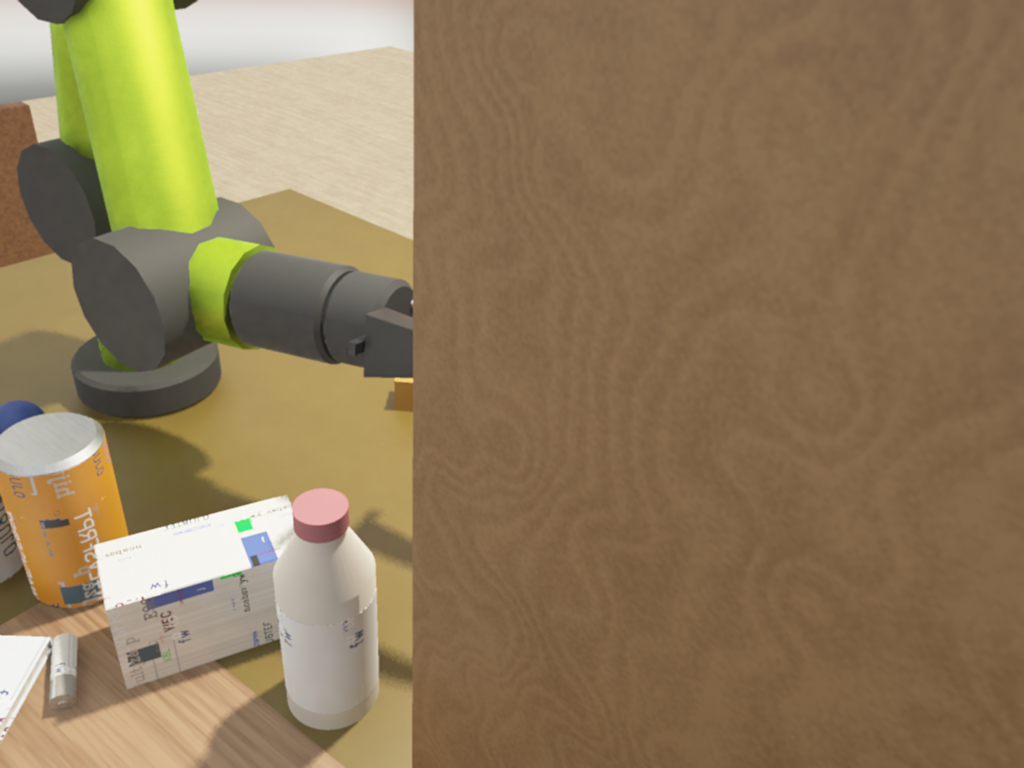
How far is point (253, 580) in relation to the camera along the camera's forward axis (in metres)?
0.536

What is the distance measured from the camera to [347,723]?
1.707 ft

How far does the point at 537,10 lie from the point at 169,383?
0.632 metres

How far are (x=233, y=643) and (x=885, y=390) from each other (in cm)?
48.0

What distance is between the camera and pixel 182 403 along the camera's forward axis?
783 mm

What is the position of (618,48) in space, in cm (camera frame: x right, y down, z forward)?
(2.6, -8.3, 21.2)

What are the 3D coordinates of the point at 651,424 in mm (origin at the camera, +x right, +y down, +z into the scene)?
(40, 12, 247)

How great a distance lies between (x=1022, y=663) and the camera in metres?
0.186

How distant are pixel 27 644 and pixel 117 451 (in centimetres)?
21.9

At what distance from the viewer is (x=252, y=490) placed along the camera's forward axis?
0.701 metres

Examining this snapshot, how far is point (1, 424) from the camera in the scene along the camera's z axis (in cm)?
69.8

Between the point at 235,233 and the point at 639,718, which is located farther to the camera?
the point at 235,233

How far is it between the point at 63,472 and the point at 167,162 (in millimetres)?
221

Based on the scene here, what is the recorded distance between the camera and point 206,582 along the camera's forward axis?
20.42 inches

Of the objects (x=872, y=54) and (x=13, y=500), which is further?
(x=13, y=500)

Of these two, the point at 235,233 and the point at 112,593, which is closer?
the point at 112,593

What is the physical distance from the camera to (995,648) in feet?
0.622
